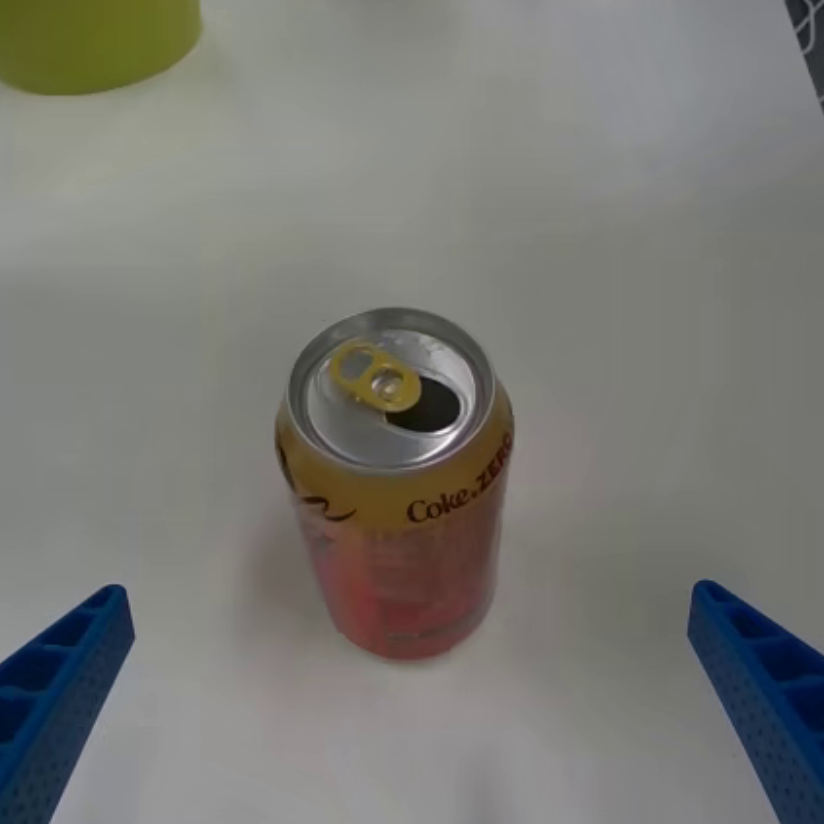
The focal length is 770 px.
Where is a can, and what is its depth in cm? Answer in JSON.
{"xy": [394, 458], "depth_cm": 18.9}
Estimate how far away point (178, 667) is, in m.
0.279
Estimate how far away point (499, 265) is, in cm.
40.9
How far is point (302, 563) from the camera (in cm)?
30.4
